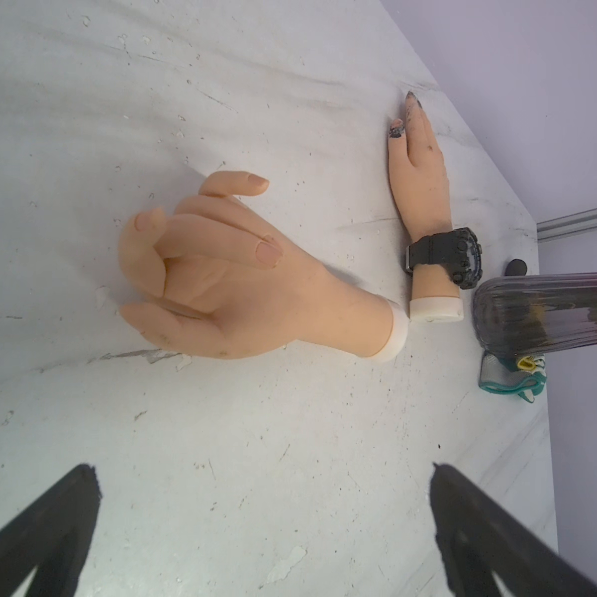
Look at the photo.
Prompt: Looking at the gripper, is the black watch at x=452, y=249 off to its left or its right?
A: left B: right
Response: B

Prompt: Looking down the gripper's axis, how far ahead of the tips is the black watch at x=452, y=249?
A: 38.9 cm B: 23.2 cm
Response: B

